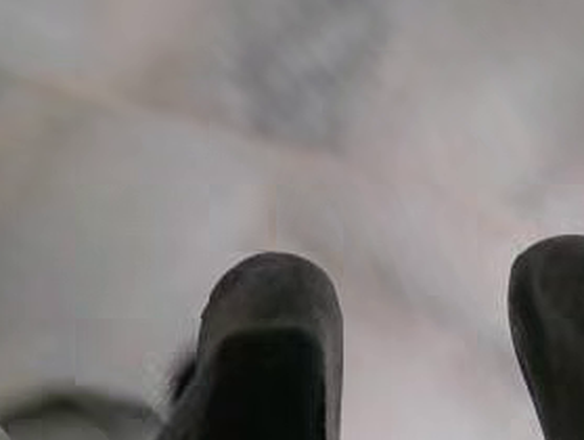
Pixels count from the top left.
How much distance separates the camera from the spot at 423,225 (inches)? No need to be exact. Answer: about 25 inches
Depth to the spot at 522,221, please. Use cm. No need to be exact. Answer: about 63 centimetres
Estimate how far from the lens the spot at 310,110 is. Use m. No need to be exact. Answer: about 0.65 metres
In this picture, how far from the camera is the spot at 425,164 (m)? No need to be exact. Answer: about 0.64 metres
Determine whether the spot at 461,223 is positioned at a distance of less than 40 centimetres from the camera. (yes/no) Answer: no
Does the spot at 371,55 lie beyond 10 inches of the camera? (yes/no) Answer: yes
